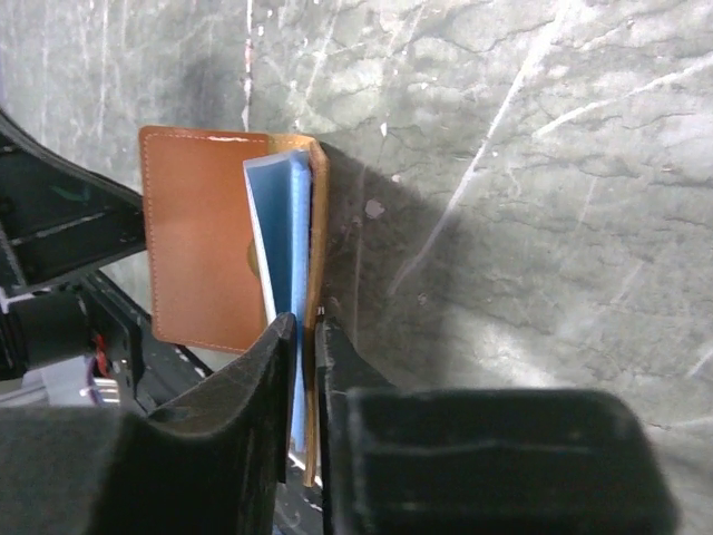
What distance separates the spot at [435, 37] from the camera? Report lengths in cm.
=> The range from the camera to the spot at [435, 37] is 15.0 cm.
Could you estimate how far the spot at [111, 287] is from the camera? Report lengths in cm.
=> Seen from the camera, the spot at [111, 287] lies at a depth of 40.2 cm.
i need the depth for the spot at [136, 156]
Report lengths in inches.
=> The camera is separated from the spot at [136, 156] by 12.5 in.
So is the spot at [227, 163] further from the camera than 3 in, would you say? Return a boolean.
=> True
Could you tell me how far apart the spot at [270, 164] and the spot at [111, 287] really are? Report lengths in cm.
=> The distance of the spot at [270, 164] from the spot at [111, 287] is about 31.6 cm.
